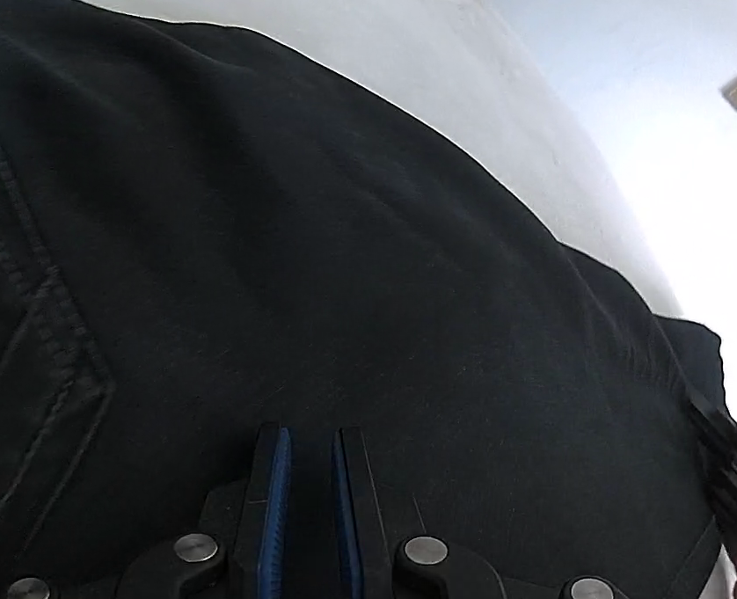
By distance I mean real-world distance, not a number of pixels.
The direct distance between the spot at pixel (236,213) and the spot at pixel (269,278) works out to 2.0 centimeters.
From where the picture was taken, the spot at pixel (13,572) is about 7.1 centimeters away.
By my estimate, the spot at pixel (151,534) is 9.1 centimeters from the camera.
As the crow flies, the spot at pixel (57,76) to the spot at pixel (151,534) is 11.3 centimeters.
The camera sees the spot at pixel (383,246) at a depth of 16.9 centimeters.
